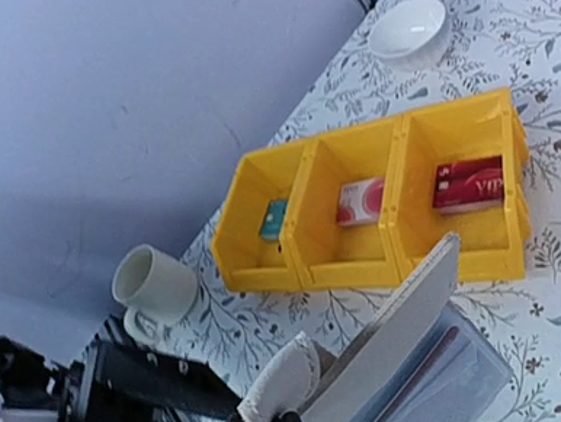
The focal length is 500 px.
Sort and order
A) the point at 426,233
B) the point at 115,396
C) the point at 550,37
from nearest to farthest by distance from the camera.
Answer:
1. the point at 115,396
2. the point at 426,233
3. the point at 550,37

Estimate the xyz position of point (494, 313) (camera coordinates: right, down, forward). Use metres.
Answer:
(0.194, 0.094, 0.415)

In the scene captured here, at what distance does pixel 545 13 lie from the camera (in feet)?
1.79

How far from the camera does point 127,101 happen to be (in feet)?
2.31

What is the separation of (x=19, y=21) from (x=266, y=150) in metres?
0.39

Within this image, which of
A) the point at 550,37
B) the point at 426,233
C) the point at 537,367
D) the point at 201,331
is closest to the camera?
the point at 537,367

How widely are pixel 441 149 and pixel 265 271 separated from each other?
0.24m

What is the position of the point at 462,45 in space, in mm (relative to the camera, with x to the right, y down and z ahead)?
(250, -221, 617)

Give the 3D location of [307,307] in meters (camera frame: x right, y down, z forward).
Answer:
(0.031, 0.111, 0.560)

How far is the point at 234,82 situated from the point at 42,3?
332 mm

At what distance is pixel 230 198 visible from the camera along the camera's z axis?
626mm

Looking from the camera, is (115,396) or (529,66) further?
(529,66)

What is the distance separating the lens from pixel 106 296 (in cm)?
79.3

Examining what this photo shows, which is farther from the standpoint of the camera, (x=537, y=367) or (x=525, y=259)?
(x=525, y=259)

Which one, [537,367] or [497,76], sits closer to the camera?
[537,367]

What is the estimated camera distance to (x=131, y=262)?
2.275 ft

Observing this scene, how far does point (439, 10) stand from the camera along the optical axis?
0.59m

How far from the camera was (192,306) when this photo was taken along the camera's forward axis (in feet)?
2.25

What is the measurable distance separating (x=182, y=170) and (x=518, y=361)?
1.915ft

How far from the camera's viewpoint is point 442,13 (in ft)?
1.93

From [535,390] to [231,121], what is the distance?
2.025ft

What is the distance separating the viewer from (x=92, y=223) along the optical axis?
739 millimetres

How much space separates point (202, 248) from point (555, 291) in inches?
20.06
